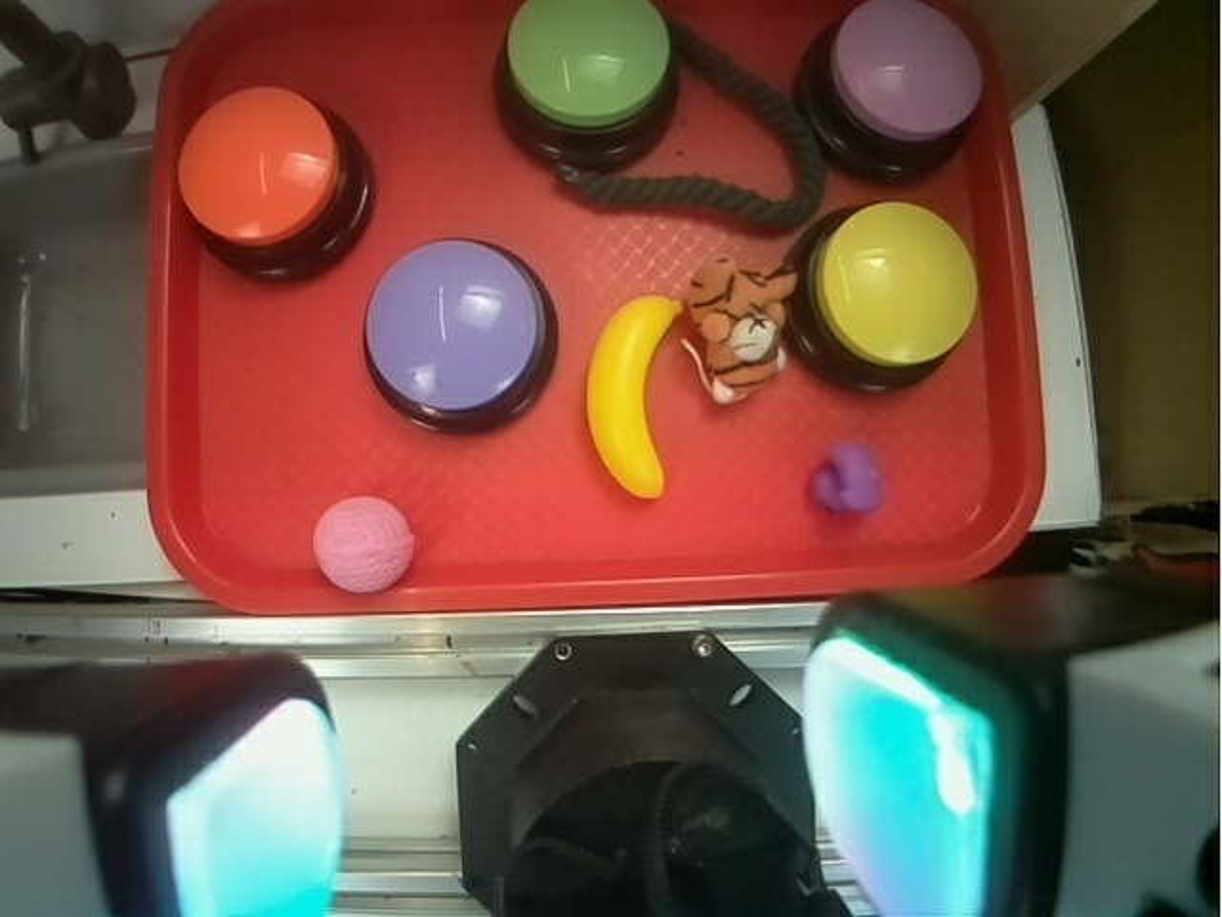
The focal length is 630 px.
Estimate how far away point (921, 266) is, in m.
0.262
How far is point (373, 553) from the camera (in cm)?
27.4
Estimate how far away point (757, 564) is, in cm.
28.9
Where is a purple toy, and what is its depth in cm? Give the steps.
Location: (848, 482)
Edges: (812, 479), (883, 479)
Apparent span = 883 - 812 = 71 px
Actual span ≈ 3.0 cm
Depth = focal length * actual span / apparent span = 630 * 3.0 / 71 = 26.6 cm
